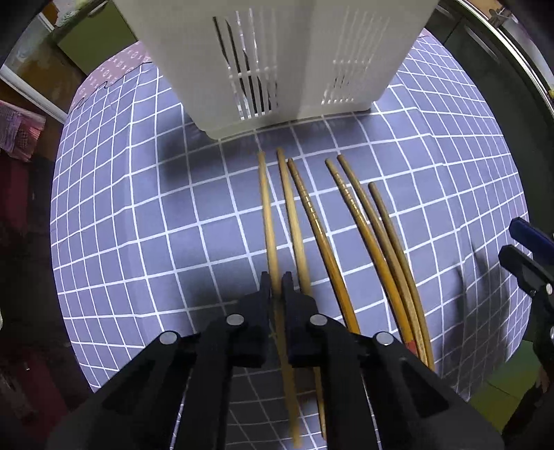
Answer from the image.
> From this vantage point, how far off is the spot at x=191, y=203? No need to be exact.
0.13 m
> Find the real distance, not the image one, between the spot at x=153, y=263 and the spot at x=389, y=237. No need to be exact.
0.16 m
> nearer the camera? the spot at x=360, y=352 or the spot at x=153, y=263
the spot at x=360, y=352
> How far does the camera sit from the desk located at x=138, y=225? No need to be exact.
0.13 m
> How far apart are the desk located at x=138, y=225 and the spot at x=360, y=352 in real space, point to point? No need to be exact.
0.16 m
